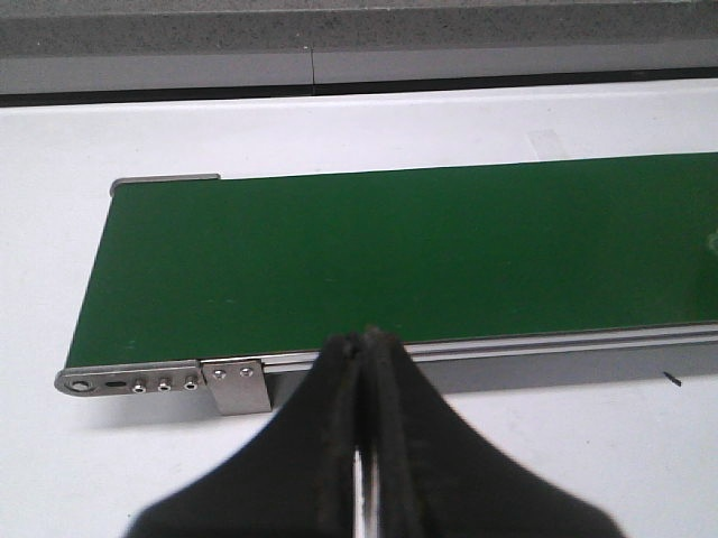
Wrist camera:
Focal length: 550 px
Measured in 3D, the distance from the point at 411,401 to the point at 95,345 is 299 millimetres.
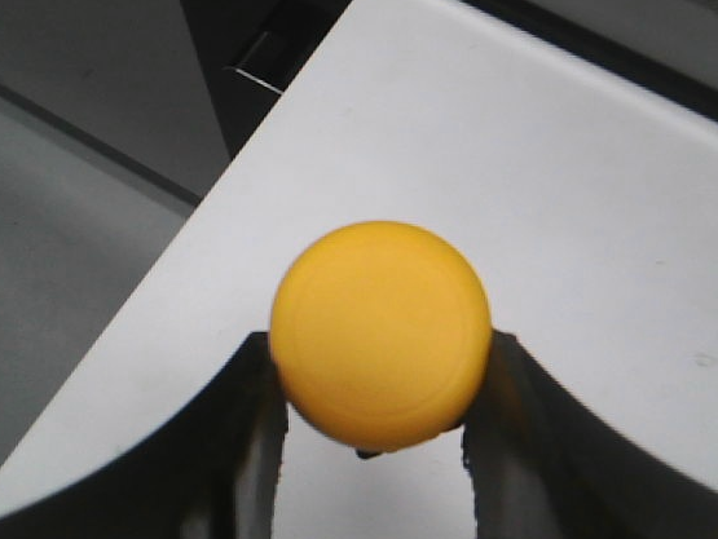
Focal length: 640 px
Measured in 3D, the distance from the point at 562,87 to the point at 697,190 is 85 millimetres.
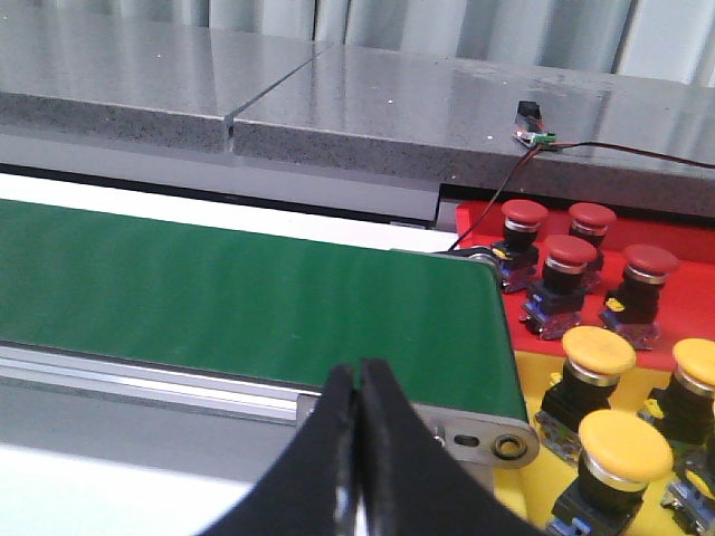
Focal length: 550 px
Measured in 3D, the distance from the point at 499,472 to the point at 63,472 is 227 millimetres.
